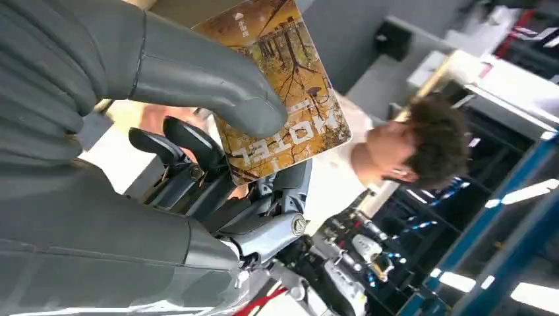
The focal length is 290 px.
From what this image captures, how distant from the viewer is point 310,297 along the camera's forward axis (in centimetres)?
165.3

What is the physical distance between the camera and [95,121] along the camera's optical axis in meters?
0.450

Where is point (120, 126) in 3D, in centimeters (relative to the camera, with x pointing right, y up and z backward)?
(-28.4, 6.1, -50.5)

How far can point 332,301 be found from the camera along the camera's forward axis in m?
1.707

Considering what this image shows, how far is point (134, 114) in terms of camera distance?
0.514 meters

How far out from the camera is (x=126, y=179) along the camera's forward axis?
0.596 meters

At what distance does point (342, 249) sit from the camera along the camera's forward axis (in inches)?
159.35

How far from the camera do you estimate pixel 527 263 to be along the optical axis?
126.71 inches

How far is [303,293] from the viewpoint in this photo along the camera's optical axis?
1.648 m

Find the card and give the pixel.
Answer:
(284, 85)
